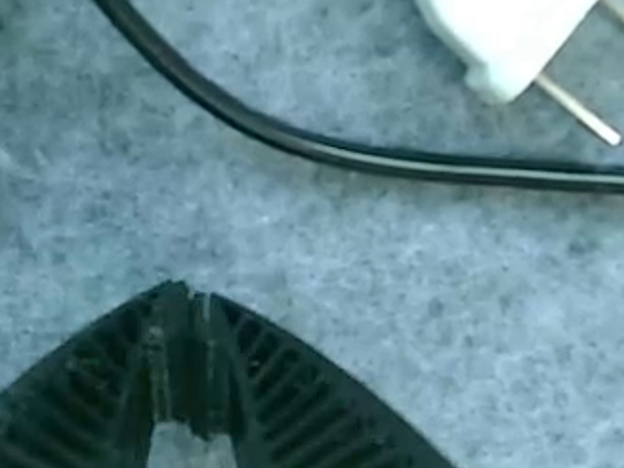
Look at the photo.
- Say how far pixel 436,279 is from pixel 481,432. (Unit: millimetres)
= 24
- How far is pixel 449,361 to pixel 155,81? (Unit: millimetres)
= 61
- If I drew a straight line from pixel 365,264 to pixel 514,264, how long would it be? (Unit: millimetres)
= 22
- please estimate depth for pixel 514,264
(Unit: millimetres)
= 131
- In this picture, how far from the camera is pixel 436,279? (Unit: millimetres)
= 131
